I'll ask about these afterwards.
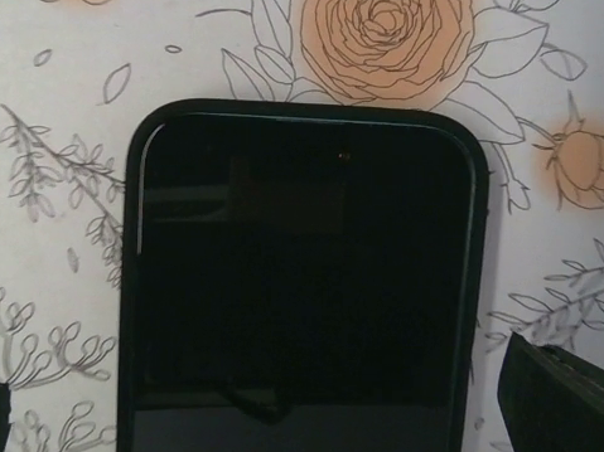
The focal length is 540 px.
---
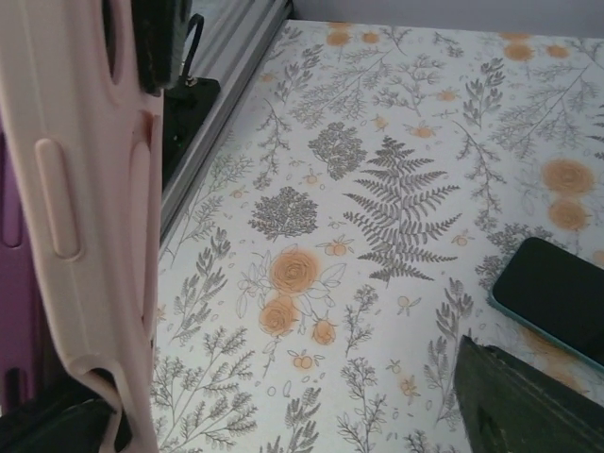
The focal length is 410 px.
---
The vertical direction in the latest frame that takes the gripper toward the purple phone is up.
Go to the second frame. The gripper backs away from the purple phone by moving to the right.
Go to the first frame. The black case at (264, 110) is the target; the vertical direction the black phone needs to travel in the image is up.
